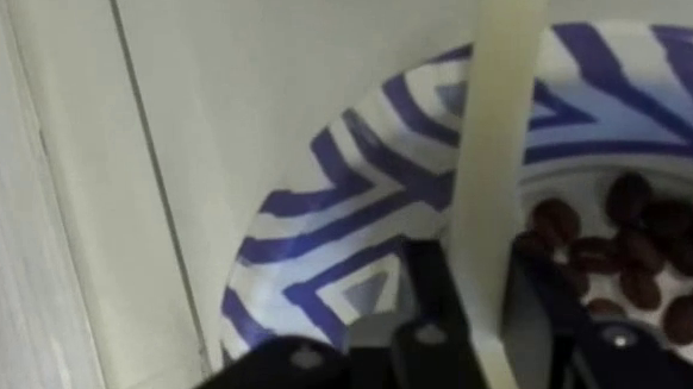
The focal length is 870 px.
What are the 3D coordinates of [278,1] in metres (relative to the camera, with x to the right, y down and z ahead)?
(-0.016, -0.045, 0.206)

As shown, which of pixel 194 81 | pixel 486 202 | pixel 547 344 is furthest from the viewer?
pixel 194 81

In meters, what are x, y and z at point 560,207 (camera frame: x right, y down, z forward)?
(0.045, 0.003, 0.187)

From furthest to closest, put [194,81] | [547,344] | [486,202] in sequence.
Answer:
[194,81] → [486,202] → [547,344]

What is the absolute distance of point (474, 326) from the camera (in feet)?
0.55

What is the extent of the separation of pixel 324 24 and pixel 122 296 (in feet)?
0.29

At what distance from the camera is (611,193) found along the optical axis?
0.18 m

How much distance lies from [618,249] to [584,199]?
1.2 centimetres

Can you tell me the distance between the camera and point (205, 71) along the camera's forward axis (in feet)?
0.70

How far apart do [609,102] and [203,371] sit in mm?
123

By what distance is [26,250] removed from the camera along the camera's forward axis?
0.21m

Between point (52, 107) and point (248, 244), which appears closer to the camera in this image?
point (248, 244)

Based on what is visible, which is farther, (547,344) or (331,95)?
(331,95)

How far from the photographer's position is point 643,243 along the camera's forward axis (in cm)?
18.0

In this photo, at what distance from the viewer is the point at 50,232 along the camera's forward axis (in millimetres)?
218

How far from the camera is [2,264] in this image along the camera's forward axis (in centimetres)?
19.9

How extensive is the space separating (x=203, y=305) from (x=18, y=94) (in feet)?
0.23

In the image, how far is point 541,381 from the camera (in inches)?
5.54

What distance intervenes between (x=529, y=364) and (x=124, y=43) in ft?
0.44

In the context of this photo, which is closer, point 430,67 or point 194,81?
point 430,67

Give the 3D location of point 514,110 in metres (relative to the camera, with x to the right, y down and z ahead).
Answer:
(0.031, -0.015, 0.161)

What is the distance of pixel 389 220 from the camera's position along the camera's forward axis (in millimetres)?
190

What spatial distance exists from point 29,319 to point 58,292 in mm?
13
